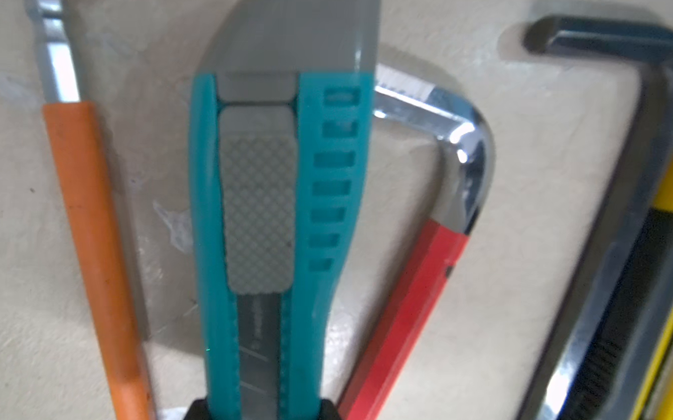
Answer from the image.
Prompt: Between the point at (596, 139) and the point at (146, 414), which is nearer the lens?
Response: The point at (146, 414)

Prompt: Between the point at (592, 137) and the point at (173, 177), which is nearer the lens?
Response: The point at (173, 177)

Prompt: Between the point at (115, 11) and the point at (599, 319), which is nearer the lens?
Response: The point at (115, 11)

Prompt: the camera and the point at (401, 260) more than 5 cm apart? Write 1 for yes and 0 for no.
Response: 1

Prompt: Estimate the true distance between the point at (115, 11) and the point at (599, 319). Measure in centimeters.
Response: 16 cm

